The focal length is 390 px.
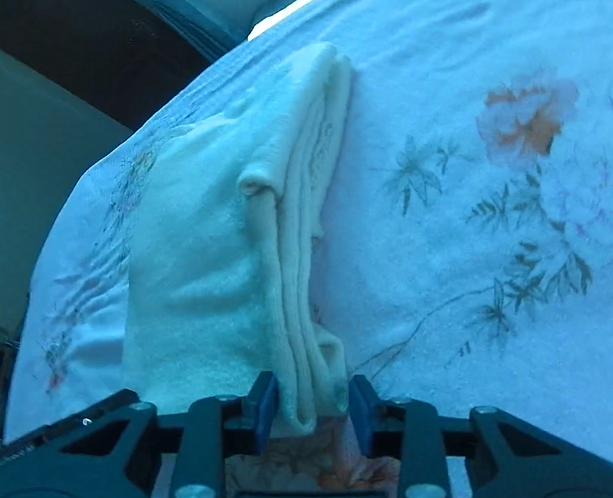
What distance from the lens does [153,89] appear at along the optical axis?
217.5cm

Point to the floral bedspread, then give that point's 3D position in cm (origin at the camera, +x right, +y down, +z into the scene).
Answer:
[531,198], at (9.1, -2.3, 14.0)

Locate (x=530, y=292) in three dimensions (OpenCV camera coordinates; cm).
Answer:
(8.1, 1.4, 12.5)

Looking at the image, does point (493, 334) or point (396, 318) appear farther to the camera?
point (396, 318)

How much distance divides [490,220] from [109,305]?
398mm

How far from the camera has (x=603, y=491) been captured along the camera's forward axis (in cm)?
4.6

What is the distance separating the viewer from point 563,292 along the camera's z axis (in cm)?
11.6

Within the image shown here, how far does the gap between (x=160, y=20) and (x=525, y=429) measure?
229.3cm

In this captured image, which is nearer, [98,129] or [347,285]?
[347,285]

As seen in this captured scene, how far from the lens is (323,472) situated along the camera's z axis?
15.0 cm

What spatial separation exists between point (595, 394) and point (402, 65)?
0.722ft

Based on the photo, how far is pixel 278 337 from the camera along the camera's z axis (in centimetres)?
14.0

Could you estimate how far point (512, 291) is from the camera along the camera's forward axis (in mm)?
130

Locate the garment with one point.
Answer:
(217,250)

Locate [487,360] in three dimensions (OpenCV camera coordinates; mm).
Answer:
(65, 39, 125)

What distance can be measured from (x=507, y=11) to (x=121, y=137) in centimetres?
275.2

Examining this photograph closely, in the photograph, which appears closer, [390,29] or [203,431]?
[203,431]

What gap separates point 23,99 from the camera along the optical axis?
6.306 feet

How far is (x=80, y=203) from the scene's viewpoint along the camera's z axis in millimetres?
691
